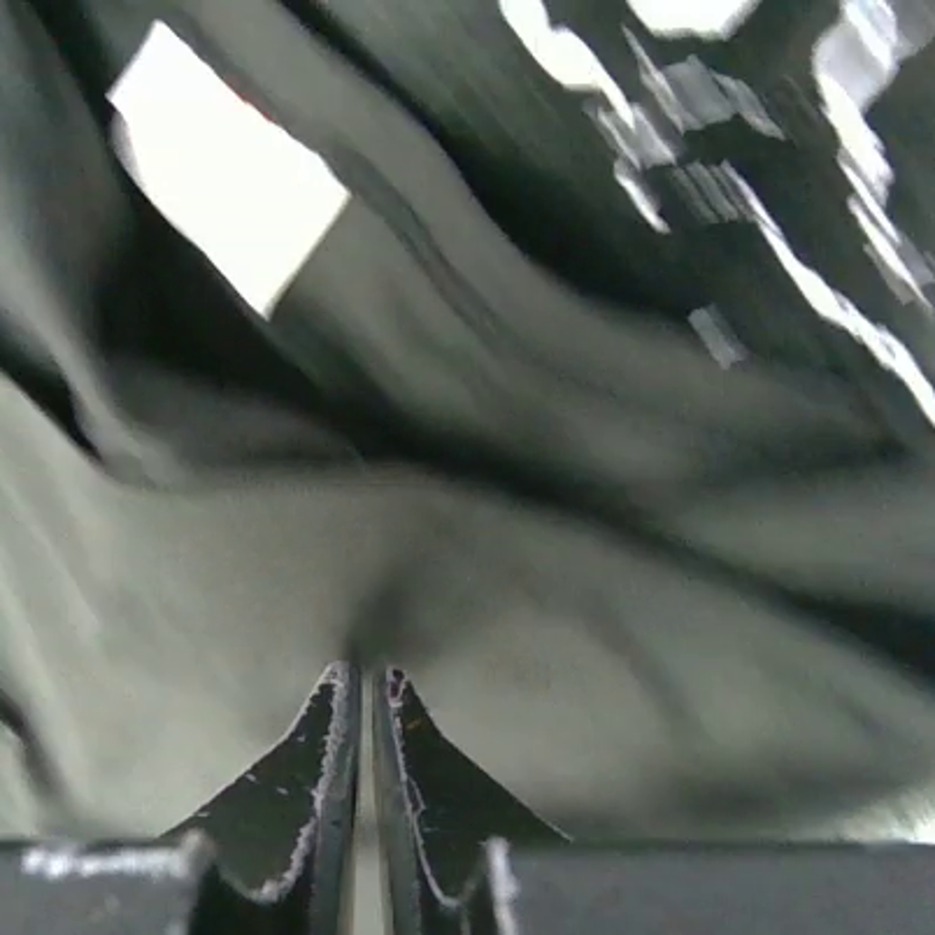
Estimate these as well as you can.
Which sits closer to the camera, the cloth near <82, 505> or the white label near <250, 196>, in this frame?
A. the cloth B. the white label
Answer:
B
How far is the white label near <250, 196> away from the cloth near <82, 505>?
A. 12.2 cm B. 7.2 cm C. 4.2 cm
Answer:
B
